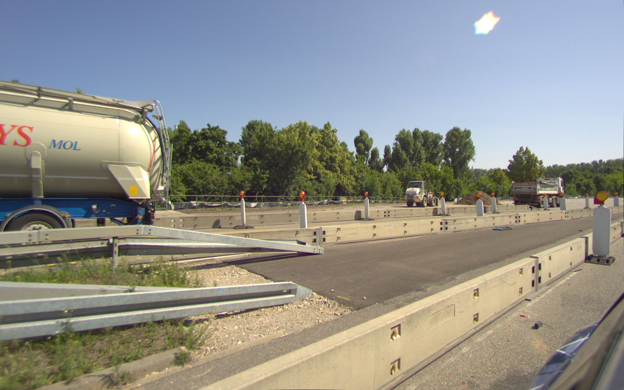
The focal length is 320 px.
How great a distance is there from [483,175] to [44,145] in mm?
72908

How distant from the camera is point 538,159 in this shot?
7542 cm

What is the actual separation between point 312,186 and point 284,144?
24.6ft

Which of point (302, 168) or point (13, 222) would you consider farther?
point (302, 168)

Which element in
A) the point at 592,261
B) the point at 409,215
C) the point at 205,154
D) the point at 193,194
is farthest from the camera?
the point at 205,154

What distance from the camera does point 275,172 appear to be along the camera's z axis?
30977 mm

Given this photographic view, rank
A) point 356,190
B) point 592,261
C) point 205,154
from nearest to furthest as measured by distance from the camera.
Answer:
point 592,261, point 205,154, point 356,190

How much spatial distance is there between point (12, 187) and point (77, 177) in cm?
125

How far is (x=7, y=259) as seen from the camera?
4538 mm

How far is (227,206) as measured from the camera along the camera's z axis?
2530cm

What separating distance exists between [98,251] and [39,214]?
12.5 feet

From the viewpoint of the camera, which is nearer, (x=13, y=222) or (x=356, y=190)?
(x=13, y=222)

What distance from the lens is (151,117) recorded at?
29.6 ft

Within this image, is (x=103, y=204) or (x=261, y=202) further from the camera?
(x=261, y=202)

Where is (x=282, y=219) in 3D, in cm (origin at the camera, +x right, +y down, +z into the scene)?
(-122, 131, 1542)

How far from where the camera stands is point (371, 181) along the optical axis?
47.4 m

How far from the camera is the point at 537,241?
10060 millimetres

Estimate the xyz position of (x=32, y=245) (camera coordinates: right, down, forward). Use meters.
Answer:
(-4.06, 0.77, 4.76)

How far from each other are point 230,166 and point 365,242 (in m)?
25.6

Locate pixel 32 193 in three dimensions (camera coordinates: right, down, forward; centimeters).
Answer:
(-650, 4, 762)

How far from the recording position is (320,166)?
3922cm

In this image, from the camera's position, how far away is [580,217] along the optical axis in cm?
1942

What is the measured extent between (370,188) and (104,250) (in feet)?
141
